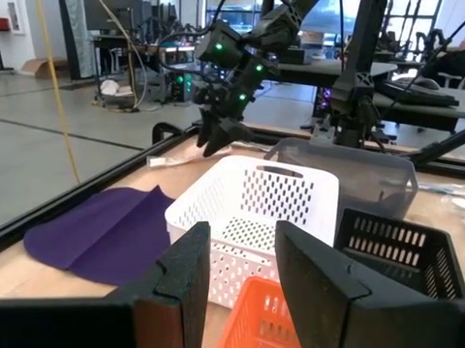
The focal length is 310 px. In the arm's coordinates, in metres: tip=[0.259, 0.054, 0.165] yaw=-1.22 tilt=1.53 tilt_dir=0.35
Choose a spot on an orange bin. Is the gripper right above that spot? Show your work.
Orange bin: at (260, 325)
Where the gripper would land: below the image
Error right in the image ≈ 0.038 m
Error up in the image ≈ 0.098 m
Image right, in the arm's axes = (cos(yaw), sin(yaw)) = (cos(-1.22), sin(-1.22)) = (0.344, -0.939)
Image up, in the arm's axes = (-sin(yaw), cos(yaw)) = (0.939, 0.344)
Move = error right × image right + error up × image up = 0.038 × (0.344, -0.939) + 0.098 × (0.939, 0.344) = (0.105, -0.002) m
Target = tip + move = (0.259, 0.054) + (0.105, -0.002) = (0.364, 0.052) m
Length of the move = √(0.105² + (-0.002)²) = 0.105 m
Lined up (within 0.02 m)? 0.105 ≥ 0.02, so no
